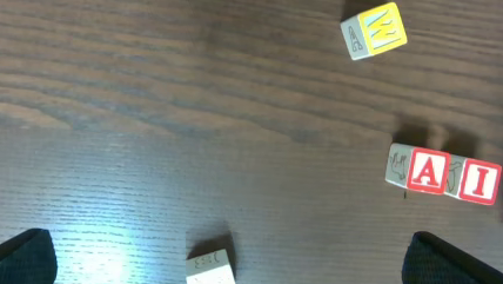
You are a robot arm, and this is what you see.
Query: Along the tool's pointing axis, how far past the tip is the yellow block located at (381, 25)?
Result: Approximately 0.190 meters.
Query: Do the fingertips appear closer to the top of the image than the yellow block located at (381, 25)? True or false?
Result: False.
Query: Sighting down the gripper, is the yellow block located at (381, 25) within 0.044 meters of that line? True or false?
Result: False.
